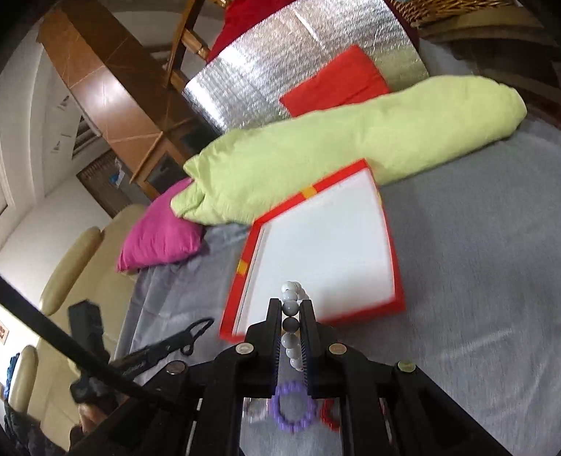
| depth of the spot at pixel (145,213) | 75 centimeters |
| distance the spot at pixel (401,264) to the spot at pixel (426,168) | 19 centimeters |
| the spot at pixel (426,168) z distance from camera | 31 centimeters |
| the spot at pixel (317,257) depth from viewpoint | 32 centimeters |
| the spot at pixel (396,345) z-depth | 16 centimeters |
